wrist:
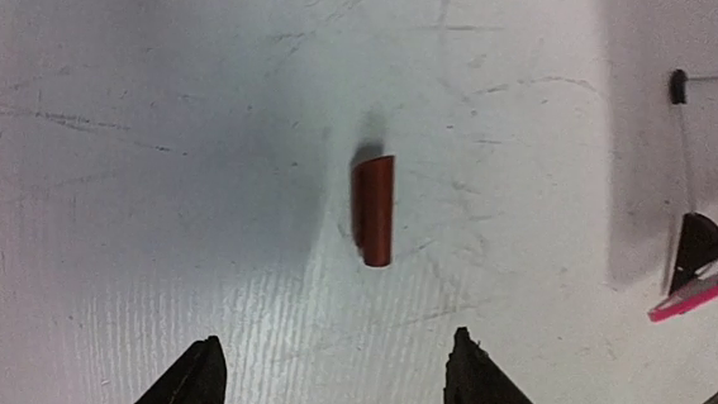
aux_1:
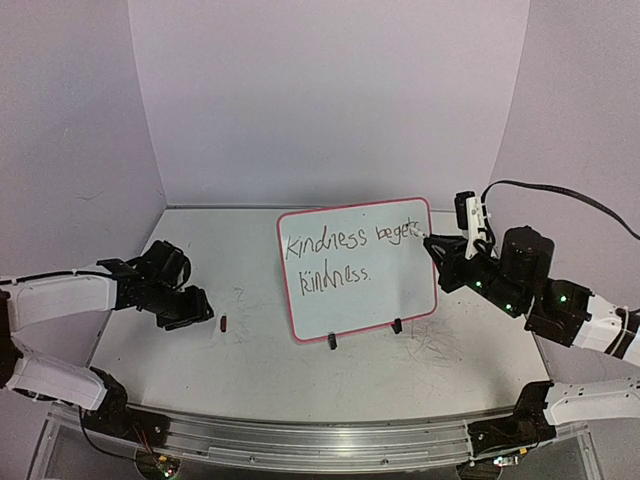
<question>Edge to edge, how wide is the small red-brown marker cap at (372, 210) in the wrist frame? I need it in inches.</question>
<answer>Somewhere near 0.6 inches.</answer>
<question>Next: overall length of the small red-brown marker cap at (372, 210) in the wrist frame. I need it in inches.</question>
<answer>Roughly 1.8 inches at its longest.</answer>
